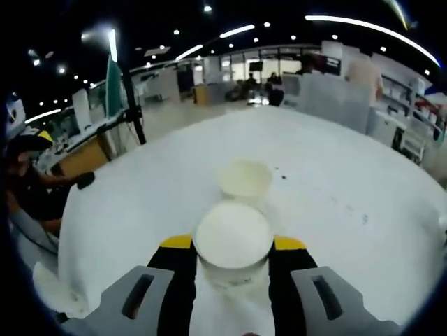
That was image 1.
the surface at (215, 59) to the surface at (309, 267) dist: 6.17 m
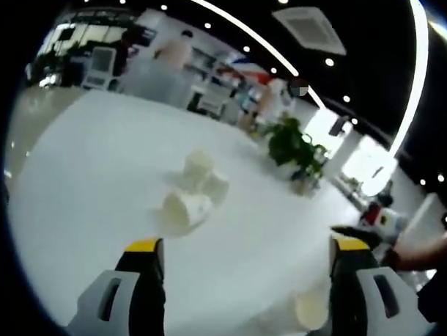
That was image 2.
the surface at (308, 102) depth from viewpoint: 5.33 m
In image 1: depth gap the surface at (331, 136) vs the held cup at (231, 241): 0.39 m
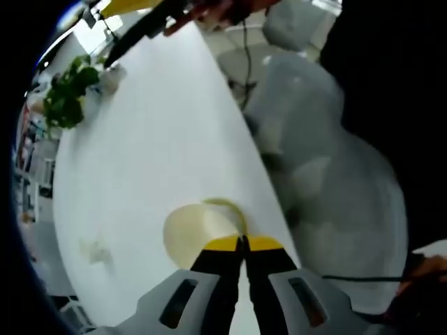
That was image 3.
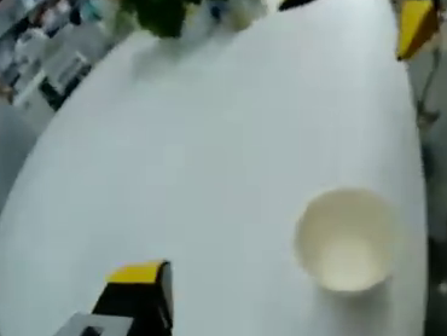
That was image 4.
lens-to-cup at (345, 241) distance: 0.16 m
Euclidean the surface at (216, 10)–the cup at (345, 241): 0.75 m
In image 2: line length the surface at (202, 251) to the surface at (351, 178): 4.60 m
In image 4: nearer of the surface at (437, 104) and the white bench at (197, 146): the white bench at (197, 146)
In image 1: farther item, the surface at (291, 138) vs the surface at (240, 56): the surface at (240, 56)
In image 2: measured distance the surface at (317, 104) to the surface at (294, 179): 5.95 m
